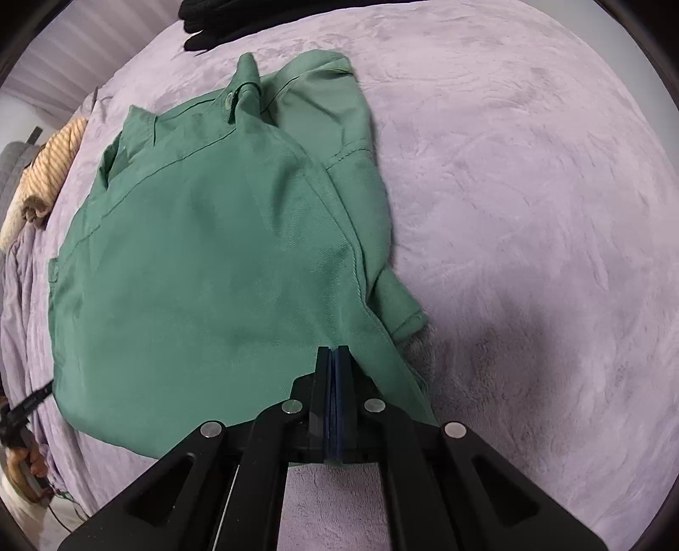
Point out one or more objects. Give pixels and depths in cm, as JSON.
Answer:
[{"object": "blanket", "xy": [530, 190], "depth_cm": 9.2}, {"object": "shirt", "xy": [203, 271], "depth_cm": 13.0}]

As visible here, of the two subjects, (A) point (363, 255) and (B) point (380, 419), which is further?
(A) point (363, 255)

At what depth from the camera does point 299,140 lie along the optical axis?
13.3 centimetres

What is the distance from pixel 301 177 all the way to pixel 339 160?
0.022m

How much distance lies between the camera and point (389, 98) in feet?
0.414

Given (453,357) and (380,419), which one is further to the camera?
(453,357)

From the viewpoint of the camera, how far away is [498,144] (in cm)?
10.0

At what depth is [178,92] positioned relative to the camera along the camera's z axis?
0.198 metres

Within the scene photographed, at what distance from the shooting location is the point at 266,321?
0.389 ft

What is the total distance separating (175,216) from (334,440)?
0.155 metres

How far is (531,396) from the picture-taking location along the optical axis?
82 mm

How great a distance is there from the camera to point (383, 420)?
69 mm

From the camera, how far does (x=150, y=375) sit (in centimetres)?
13.5

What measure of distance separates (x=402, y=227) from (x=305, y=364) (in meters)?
0.077

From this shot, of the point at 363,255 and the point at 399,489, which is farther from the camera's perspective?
the point at 363,255

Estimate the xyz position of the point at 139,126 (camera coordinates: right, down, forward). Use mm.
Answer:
(-204, -171, 176)

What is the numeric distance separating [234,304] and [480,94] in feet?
0.608

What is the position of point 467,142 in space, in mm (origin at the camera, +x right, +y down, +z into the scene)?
(70, -76, 106)
